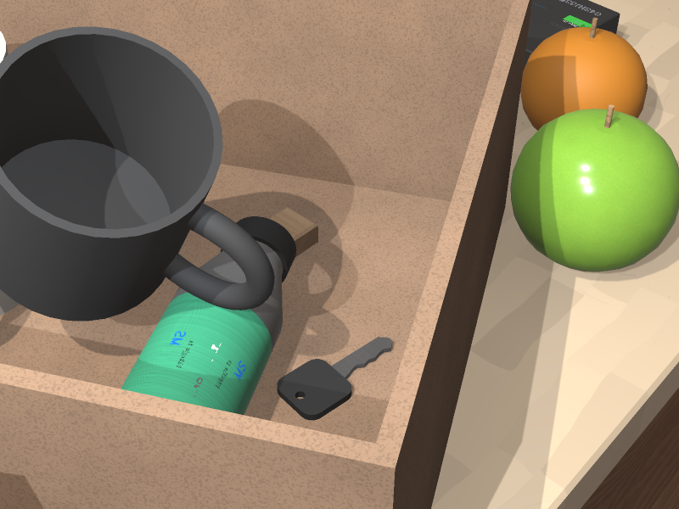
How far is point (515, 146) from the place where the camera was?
21.84 inches

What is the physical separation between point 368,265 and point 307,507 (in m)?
0.221

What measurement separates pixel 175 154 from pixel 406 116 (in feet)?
0.440

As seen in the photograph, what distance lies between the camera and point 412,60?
0.469 m

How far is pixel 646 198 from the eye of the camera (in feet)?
1.430

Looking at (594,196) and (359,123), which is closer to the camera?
(594,196)

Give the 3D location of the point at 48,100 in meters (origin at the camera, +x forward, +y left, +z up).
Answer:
(0.384, 0.106, 0.056)

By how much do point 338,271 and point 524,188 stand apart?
0.297 ft

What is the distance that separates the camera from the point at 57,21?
508 millimetres

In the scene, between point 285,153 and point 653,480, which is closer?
point 285,153

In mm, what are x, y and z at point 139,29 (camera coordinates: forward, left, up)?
(498, 95, 107)

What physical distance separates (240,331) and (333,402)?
0.163 ft

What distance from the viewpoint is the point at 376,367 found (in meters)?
0.430

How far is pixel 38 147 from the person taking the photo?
0.411m

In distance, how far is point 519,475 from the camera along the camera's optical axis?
1.290 feet

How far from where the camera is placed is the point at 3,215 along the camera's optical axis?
0.337 m

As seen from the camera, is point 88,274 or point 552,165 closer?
point 88,274

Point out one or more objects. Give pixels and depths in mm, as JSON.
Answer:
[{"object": "key", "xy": [327, 381], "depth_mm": 420}]
